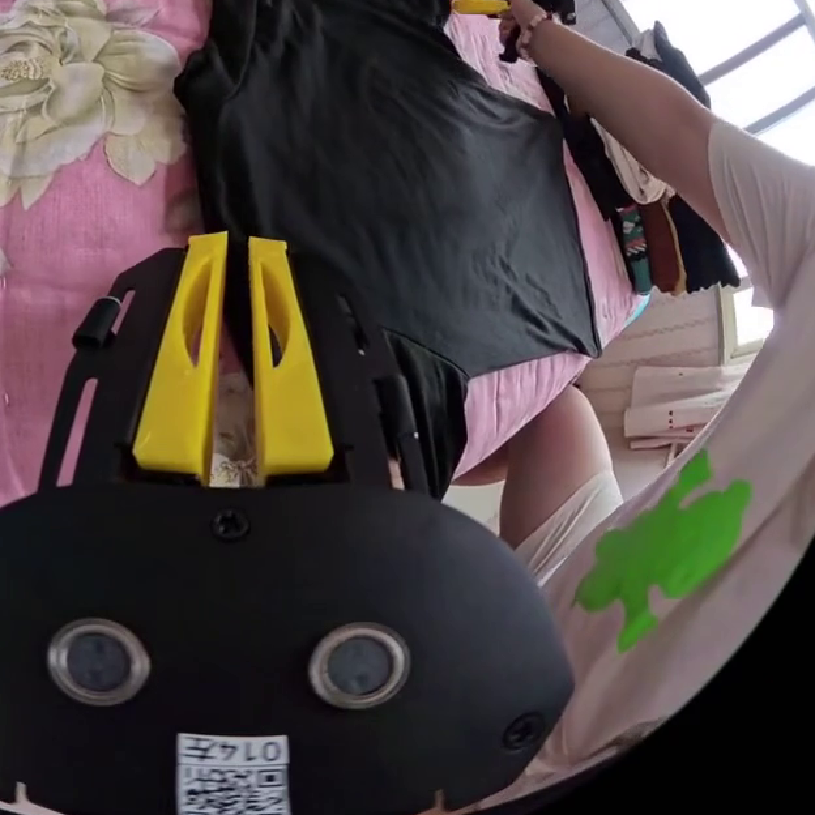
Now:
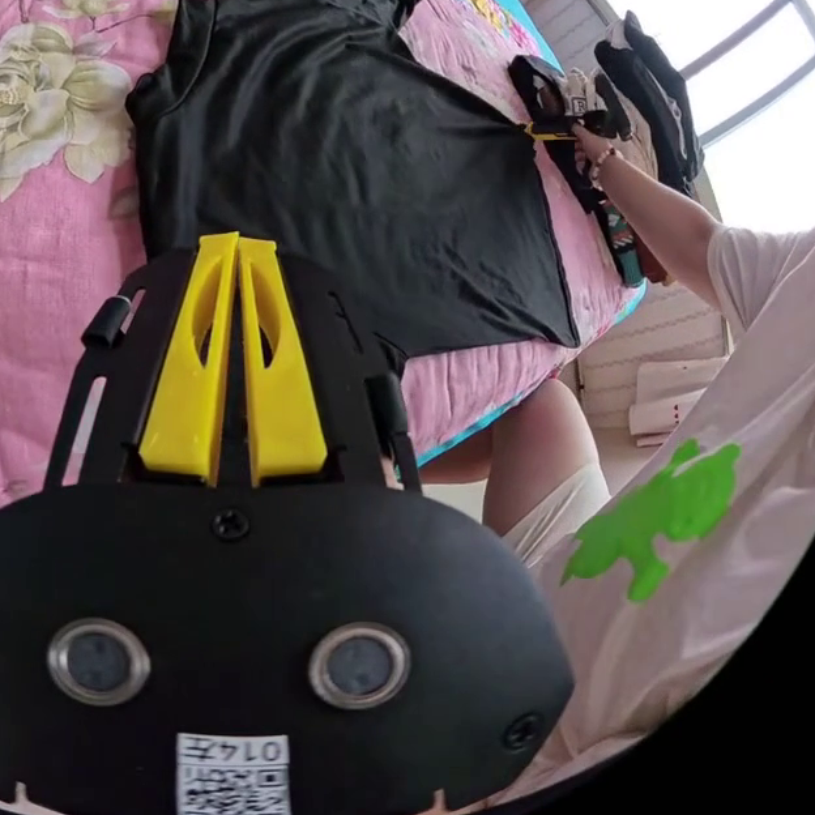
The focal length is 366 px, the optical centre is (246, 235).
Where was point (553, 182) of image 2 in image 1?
[578, 186]
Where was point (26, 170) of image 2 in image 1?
[56, 167]
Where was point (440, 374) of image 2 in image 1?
[491, 392]
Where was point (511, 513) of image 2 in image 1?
[528, 520]
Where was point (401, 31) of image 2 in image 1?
[444, 24]
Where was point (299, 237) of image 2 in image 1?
[375, 251]
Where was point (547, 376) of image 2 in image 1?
[568, 384]
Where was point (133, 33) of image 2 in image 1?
[176, 1]
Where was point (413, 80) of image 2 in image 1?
[459, 76]
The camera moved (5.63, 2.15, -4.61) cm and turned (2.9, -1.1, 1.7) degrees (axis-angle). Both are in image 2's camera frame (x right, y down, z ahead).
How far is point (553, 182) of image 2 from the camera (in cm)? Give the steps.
Same point in image 1: (578, 186)
Lens distortion: too large to triangulate
Depth: about 64.4 cm
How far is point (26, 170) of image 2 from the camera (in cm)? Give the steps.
Same point in image 1: (56, 167)
Lens distortion: too large to triangulate
Depth: about 23.5 cm
